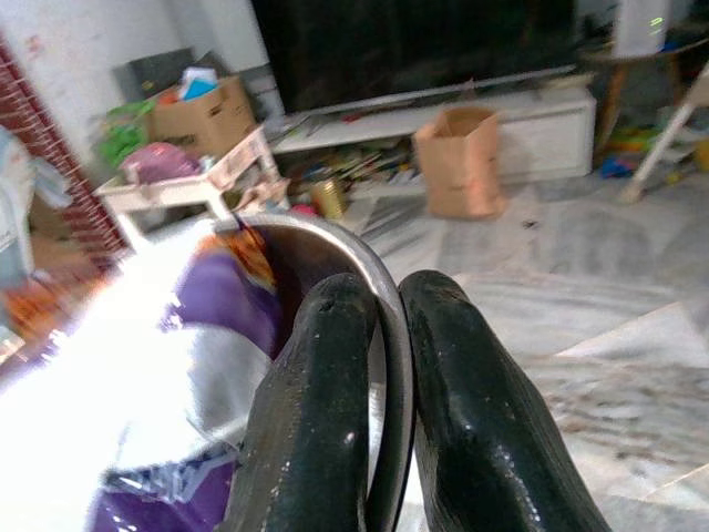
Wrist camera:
Depth of the spot at pixel 409,313 from the viewer?
=> 8.4 centimeters.
From the camera's point of view, which is nearer: the spot at pixel 277,237 or the spot at pixel 172,509?
=> The spot at pixel 172,509.
Which one is farther, camera-wise: the spot at pixel 670,473 or the spot at pixel 340,254?
=> The spot at pixel 670,473.
How far off is the spot at pixel 633,429 from whoever took this picture?
=> 85.8 centimeters.
Compute the depth of the spot at pixel 209,282 in camera coordinates.
=> 11.5 centimeters.
Give an estimate of the distance between the spot at pixel 340,254 and the spot at pixel 670,473.
=> 95.2 centimeters.
Not the pixel distance, the real one: how far is the spot at pixel 409,313 from the spot at pixel 633,429?
=> 98.5 centimeters.
